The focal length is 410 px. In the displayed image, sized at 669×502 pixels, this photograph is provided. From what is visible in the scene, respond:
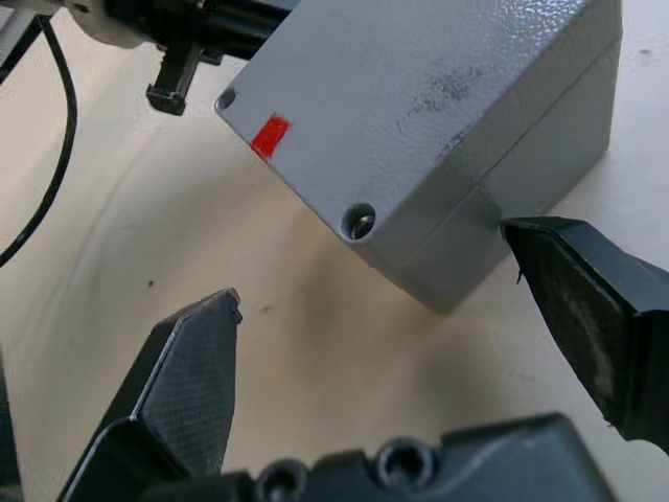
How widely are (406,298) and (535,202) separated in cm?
4.6

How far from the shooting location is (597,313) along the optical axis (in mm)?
68

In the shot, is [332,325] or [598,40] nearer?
[598,40]

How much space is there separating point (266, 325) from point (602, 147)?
11.9 centimetres

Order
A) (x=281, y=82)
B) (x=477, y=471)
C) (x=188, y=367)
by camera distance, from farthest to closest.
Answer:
(x=281, y=82) → (x=188, y=367) → (x=477, y=471)

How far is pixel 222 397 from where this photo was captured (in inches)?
3.33

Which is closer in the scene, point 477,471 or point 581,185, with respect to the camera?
point 477,471

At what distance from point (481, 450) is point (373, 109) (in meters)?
0.071

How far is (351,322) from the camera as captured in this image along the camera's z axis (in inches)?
5.07

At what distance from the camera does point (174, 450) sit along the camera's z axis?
2.64 inches

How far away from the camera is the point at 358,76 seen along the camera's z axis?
9.7 centimetres

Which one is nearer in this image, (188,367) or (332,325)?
(188,367)

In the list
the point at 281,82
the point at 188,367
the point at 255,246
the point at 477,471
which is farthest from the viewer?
the point at 255,246

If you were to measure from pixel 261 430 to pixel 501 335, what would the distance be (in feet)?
0.247

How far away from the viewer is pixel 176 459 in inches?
2.64

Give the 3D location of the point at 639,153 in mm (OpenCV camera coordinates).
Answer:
(88, -27, 117)

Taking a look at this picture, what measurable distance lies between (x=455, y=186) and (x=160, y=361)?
0.067m

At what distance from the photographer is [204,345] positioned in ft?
0.277

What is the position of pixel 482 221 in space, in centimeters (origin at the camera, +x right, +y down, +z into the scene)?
(3.6, -0.7, 10.0)

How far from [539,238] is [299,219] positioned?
0.092m

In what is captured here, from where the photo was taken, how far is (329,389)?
0.122m

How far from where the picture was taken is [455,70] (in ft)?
0.280

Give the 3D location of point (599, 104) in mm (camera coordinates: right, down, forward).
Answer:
(66, -36, 101)
